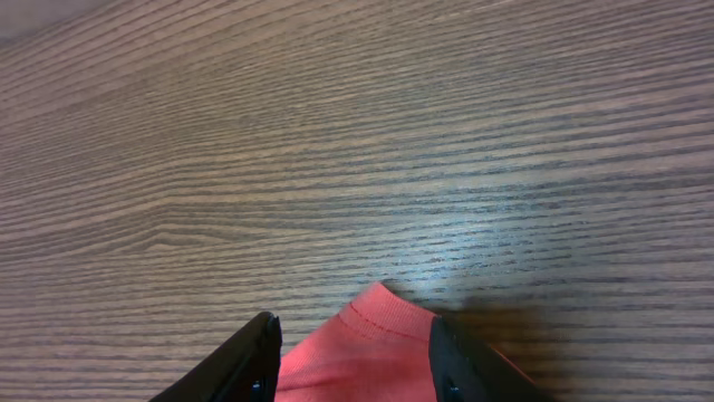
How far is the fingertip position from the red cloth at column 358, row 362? 4.0 centimeters
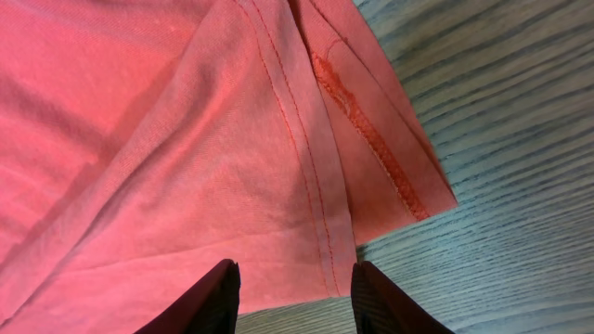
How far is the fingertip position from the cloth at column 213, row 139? 8.4 centimeters
